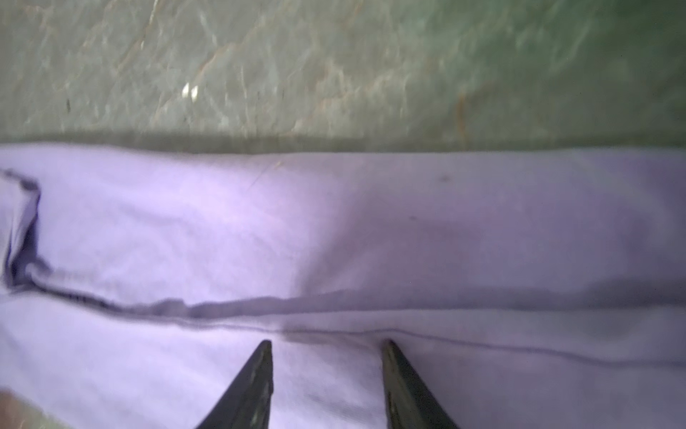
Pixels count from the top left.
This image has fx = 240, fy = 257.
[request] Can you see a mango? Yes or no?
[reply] no
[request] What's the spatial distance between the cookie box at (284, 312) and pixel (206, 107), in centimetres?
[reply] not found
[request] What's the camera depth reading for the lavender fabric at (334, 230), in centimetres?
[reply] 10.4 cm
